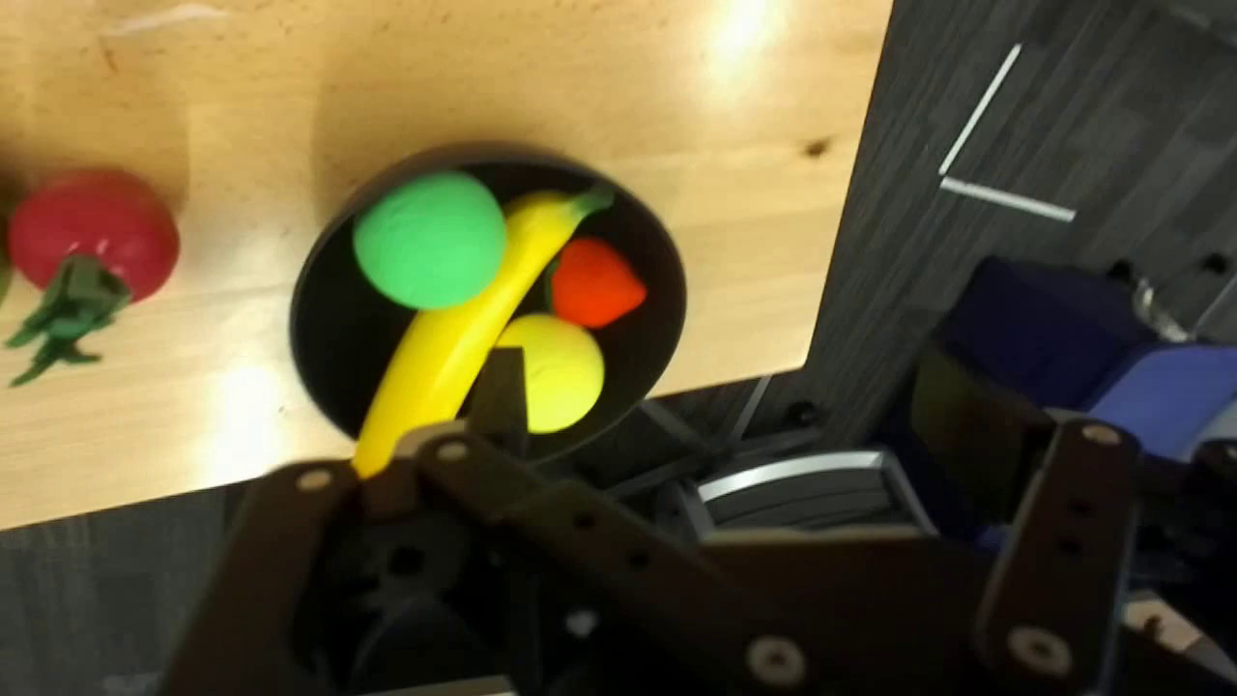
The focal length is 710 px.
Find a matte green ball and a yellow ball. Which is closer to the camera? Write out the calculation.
Matte green ball: at (431, 233), depth ≈ 26.7 cm
Yellow ball: at (564, 368), depth ≈ 33.5 cm
Compare the depths: 26.7 < 33.5
Answer: matte green ball
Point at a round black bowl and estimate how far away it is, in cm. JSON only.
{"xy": [350, 322], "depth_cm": 32.9}
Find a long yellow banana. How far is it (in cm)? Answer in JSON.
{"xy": [448, 339], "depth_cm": 31.6}
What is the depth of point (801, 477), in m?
1.37
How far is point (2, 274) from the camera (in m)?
0.26
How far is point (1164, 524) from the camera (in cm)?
10.6
